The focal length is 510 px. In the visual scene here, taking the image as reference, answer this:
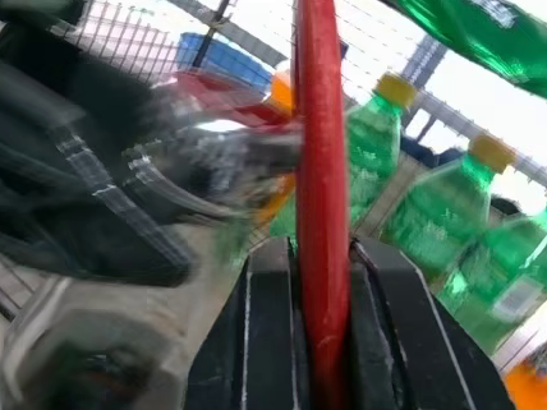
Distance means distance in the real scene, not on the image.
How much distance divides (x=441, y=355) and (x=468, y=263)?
319 mm

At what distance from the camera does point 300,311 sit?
7.0 centimetres

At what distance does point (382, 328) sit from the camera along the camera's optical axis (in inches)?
2.62

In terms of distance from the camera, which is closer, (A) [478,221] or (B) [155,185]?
(B) [155,185]

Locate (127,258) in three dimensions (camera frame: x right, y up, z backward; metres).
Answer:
(-0.025, -0.009, -0.084)

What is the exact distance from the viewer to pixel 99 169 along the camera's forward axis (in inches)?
3.16

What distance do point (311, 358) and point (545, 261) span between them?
31.5 centimetres

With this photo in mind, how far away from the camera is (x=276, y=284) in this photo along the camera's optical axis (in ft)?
0.237

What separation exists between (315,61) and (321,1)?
0.035 feet

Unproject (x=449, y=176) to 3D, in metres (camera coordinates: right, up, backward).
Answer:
(0.125, 0.020, -0.360)

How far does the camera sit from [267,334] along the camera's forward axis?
0.064m

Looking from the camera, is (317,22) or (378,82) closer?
(317,22)

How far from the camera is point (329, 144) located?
2.72 inches

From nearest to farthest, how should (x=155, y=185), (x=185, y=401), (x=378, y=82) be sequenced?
(x=185, y=401)
(x=155, y=185)
(x=378, y=82)

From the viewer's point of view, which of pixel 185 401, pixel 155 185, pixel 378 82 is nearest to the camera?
pixel 185 401

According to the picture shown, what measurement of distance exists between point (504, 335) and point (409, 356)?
1.099 ft

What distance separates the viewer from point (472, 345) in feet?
0.209

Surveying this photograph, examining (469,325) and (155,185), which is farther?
(469,325)

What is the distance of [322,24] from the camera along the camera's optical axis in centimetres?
7.6

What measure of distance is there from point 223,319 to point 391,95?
0.995 ft

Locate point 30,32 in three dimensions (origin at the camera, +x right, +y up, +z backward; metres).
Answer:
(-0.061, 0.043, -0.124)

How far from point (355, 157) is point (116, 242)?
11.41 inches

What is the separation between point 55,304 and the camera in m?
0.136
